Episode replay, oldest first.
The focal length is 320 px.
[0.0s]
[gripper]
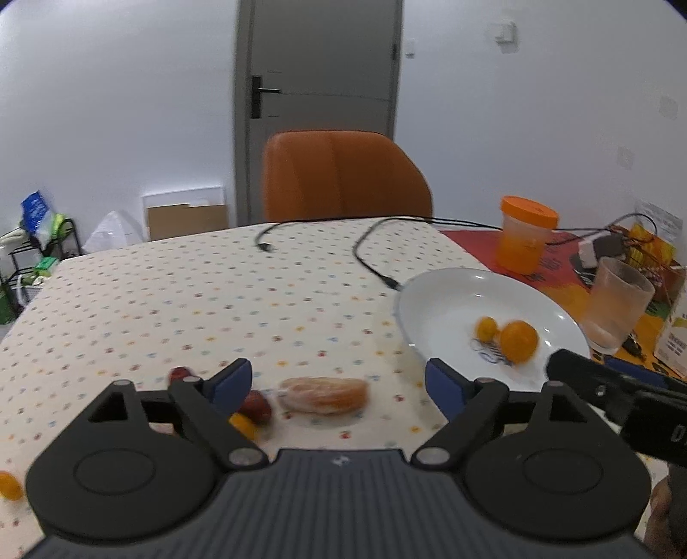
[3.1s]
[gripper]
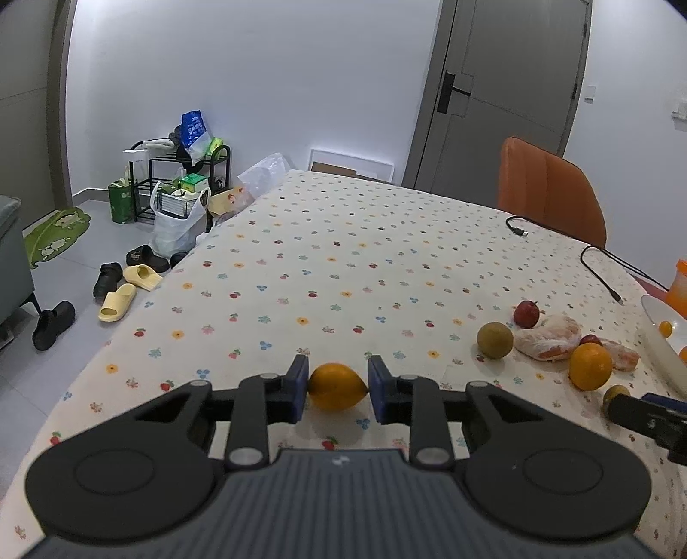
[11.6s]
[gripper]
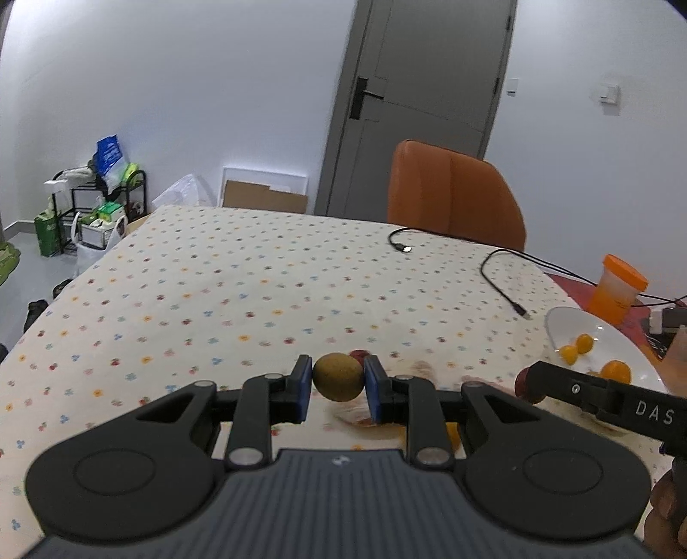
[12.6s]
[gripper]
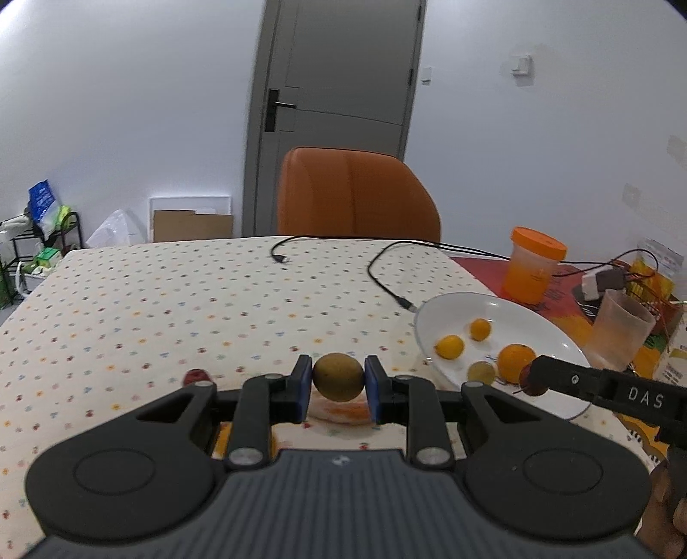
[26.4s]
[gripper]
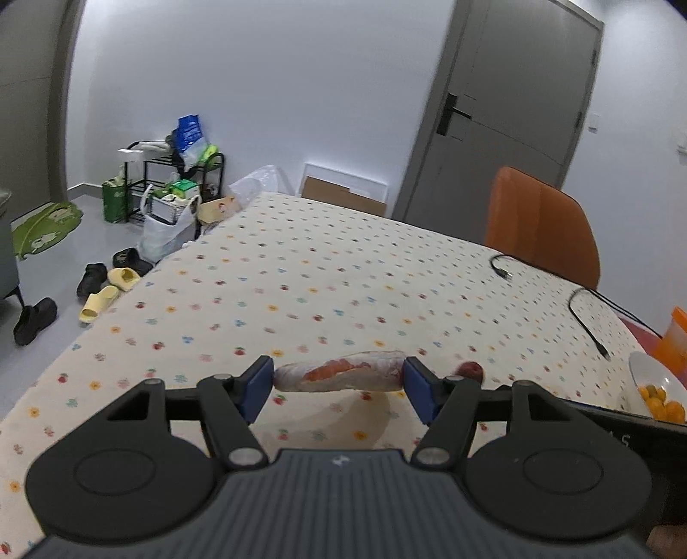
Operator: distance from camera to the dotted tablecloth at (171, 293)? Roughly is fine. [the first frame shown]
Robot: 349 mm
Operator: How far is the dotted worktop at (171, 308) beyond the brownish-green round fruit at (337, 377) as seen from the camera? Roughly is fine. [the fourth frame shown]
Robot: 192 mm
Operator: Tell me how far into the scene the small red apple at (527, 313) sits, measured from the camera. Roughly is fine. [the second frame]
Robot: 241 mm
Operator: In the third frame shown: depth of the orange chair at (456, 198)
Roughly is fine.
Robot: 722 mm
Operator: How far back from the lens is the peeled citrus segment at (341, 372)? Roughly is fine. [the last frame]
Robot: 136 mm
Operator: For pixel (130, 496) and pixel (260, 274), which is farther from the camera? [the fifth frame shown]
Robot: pixel (260, 274)
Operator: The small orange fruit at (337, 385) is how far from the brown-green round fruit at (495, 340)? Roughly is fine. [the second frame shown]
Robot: 127 mm
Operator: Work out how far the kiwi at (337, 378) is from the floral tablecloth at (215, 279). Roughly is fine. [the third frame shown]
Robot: 222 mm
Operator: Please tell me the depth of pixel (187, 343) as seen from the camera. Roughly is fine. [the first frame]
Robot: 281 mm
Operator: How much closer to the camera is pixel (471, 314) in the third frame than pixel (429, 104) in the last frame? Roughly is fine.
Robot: 1015 mm
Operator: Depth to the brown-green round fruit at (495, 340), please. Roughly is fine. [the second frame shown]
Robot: 201 mm
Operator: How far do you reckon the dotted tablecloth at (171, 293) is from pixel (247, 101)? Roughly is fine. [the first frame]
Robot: 1382 mm
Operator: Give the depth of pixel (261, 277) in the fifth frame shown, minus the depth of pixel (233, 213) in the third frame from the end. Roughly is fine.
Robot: -185 mm
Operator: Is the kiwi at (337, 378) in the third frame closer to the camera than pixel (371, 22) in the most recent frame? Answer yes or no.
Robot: yes
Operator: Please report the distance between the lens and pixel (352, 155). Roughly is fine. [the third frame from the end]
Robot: 1553 mm
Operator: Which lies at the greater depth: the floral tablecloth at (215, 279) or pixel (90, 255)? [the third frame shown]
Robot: pixel (90, 255)
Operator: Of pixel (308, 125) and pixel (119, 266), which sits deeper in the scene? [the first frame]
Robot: pixel (308, 125)
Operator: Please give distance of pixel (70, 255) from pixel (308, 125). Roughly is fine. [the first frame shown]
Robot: 1517 mm
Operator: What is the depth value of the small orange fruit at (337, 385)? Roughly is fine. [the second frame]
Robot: 135 mm
